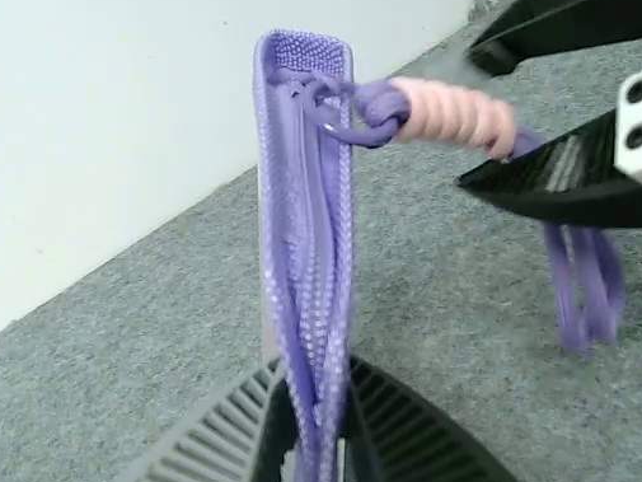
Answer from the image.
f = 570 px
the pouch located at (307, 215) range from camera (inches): 4.8
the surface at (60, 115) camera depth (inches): 18.3
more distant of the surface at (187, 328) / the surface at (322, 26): surface at (322, 26)
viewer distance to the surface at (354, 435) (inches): 4.3
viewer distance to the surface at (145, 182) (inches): 20.6
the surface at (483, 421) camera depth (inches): 11.2
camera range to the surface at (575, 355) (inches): 11.7
